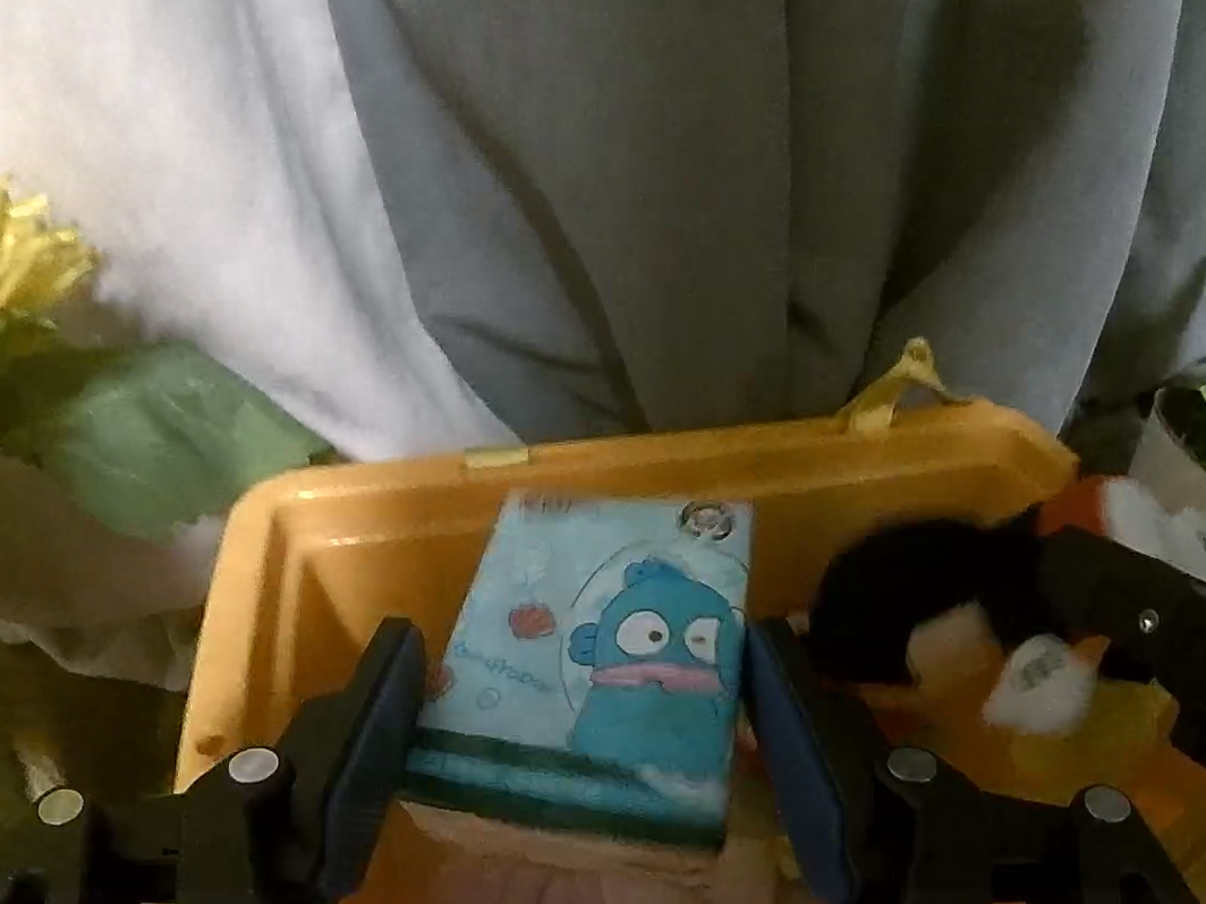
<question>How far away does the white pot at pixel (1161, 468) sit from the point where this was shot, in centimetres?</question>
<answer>22.6 centimetres</answer>
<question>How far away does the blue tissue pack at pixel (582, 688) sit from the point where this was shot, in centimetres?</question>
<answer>10.4 centimetres</answer>
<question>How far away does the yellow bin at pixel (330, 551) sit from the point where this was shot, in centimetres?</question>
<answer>19.2 centimetres</answer>
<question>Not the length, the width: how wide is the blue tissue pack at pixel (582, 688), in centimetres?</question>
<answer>4.8 centimetres</answer>
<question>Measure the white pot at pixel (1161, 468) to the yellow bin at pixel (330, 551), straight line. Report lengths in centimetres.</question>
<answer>32.8 centimetres</answer>
